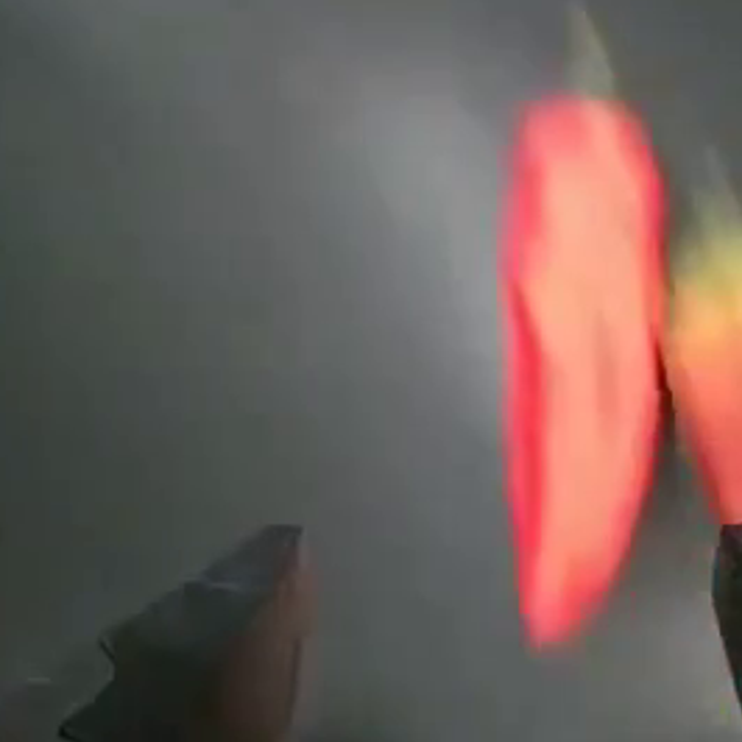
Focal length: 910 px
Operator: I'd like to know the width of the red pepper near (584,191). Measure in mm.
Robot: 37 mm
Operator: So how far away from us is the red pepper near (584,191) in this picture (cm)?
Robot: 21.1 cm
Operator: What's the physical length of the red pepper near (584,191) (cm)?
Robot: 12.7 cm
